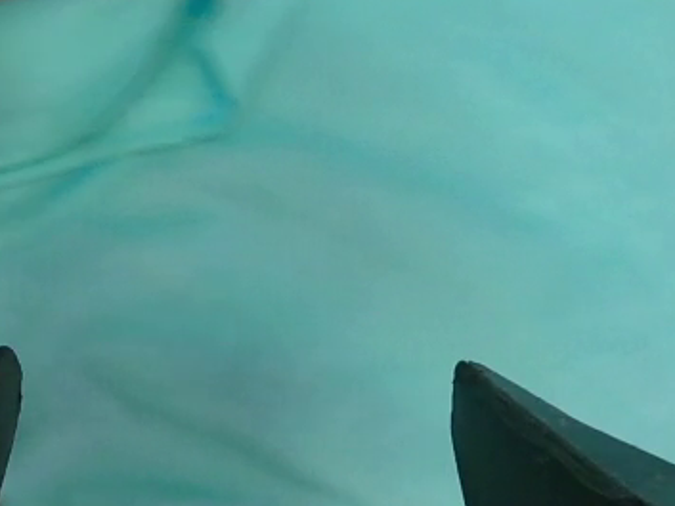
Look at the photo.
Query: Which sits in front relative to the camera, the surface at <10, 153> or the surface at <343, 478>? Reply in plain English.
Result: The surface at <10, 153>, it seems.
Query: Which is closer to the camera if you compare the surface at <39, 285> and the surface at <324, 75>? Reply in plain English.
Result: The surface at <39, 285> is closest.
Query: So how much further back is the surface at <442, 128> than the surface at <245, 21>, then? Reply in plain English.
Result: Something like 1.6 inches.
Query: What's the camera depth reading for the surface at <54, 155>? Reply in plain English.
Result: About 9.2 inches.
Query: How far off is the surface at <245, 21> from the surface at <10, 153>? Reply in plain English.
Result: That's roughly 3.6 inches.
